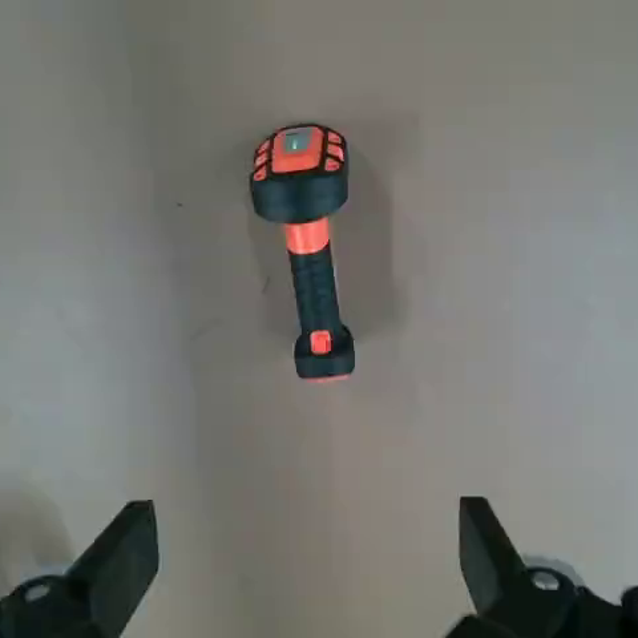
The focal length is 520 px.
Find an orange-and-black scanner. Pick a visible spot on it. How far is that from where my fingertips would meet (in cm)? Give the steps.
Where the fingertips would meet: pixel (312, 501), depth ≈ 15.6 cm
Orange-and-black scanner: pixel (299, 178), depth ≈ 34.0 cm
Forward = object depth - fingertip depth = 34.0 - 15.6 = 18.4 cm
Right of the fingertips ≈ -1.8 cm
Down from the fingertips ≈ -14.9 cm
Straight-line distance = √(forward² + right² + down²) = √(18.4² + (-1.8)² + (-14.9)²) = 23.7 cm
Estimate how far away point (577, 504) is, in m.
0.498
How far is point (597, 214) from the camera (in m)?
0.423
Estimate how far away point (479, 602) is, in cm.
12.2
